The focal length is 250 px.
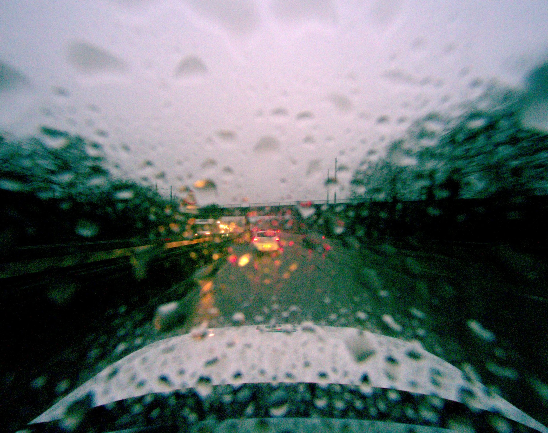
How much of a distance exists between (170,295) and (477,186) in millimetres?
14160

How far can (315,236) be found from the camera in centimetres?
2131

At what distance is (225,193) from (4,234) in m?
21.2

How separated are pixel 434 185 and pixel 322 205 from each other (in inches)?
877

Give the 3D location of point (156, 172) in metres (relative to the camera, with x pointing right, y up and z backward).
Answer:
(-5.41, 2.00, -11.70)

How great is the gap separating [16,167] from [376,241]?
110ft

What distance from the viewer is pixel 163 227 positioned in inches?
469

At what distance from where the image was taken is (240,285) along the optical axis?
6.81 metres

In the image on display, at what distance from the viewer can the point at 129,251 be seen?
6.89m

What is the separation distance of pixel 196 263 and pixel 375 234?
87.8 ft

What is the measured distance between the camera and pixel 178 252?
39.6 feet

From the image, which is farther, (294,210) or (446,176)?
(294,210)

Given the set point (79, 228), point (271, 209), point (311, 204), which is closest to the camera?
point (79, 228)

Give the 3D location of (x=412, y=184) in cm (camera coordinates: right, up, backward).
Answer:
(1361, 304, -2495)

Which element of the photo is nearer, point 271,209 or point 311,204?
point 311,204

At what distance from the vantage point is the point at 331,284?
696cm

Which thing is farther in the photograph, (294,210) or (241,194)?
(294,210)

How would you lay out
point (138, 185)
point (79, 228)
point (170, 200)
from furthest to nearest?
point (79, 228), point (170, 200), point (138, 185)

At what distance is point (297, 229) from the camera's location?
21.4 m

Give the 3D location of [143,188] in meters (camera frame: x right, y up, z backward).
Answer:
(-5.61, 1.18, -10.90)

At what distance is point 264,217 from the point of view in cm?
1473

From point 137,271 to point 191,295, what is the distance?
2.80 metres

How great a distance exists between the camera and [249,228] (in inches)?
578
